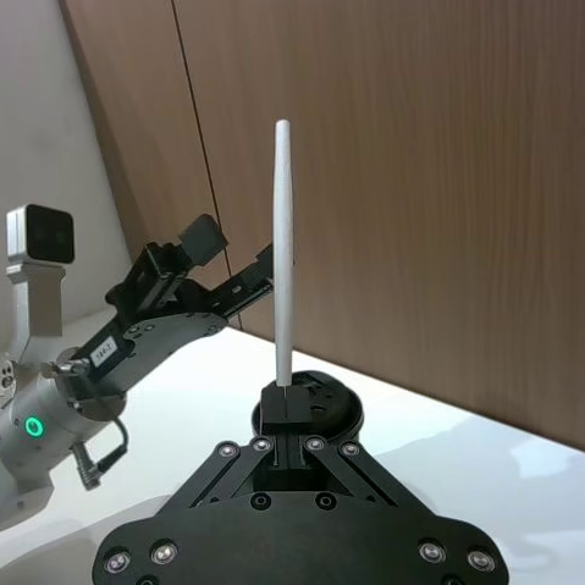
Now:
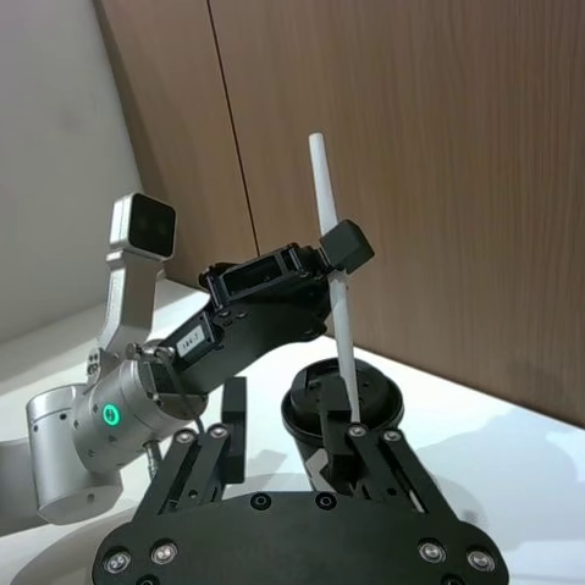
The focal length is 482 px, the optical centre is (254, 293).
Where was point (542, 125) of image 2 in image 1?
[481, 156]
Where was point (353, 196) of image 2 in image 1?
[316, 216]
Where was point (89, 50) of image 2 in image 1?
[62, 73]
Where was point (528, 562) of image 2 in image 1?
hidden
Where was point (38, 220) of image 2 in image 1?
hidden
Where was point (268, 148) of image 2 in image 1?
[236, 170]
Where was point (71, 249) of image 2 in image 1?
hidden
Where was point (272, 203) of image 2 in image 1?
[241, 222]
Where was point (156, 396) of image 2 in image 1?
moved
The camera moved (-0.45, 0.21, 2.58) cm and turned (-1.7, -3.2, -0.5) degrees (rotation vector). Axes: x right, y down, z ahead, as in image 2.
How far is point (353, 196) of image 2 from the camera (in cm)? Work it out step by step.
In image 1: (316, 216)
Lens distortion: small
Corrected for the turn = (316, 216) rotated by (1.7, 3.2, 0.5) degrees = (345, 201)
Parallax in x = 345 - 353 = -8 px, too small to triangulate
Depth: about 52.0 cm
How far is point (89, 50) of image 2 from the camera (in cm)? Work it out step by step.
In image 1: (62, 73)
Lens distortion: small
Corrected for the turn = (62, 73) rotated by (1.7, 3.2, 0.5) degrees = (92, 59)
Parallax in y = 59 - 50 = 9 px, too small to triangulate
Depth: about 84.9 cm
